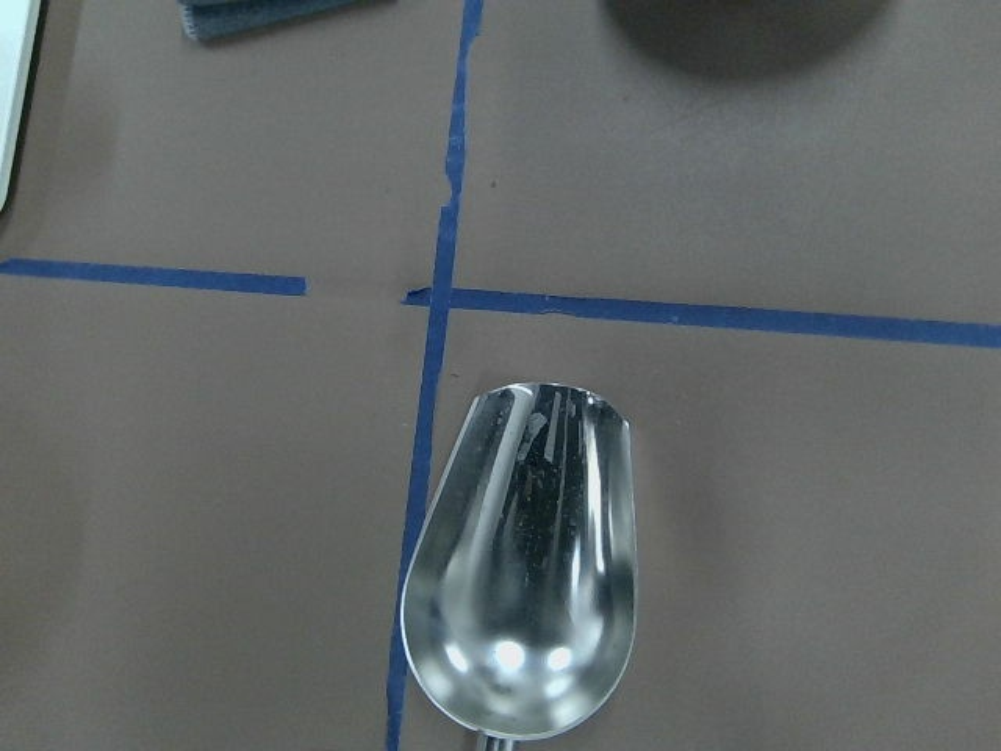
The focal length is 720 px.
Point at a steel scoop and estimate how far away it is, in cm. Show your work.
Pixel: (520, 590)
Endpoints: (410, 566), (635, 566)
Size in the image = 635 - 410 = 225 px
Actual size: about 10.1 cm
Depth = focal length * actual size / size in the image = 720 * 10.1 / 225 = 32.3 cm
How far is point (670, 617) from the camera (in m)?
0.33
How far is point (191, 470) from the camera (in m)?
0.38
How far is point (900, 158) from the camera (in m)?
0.32
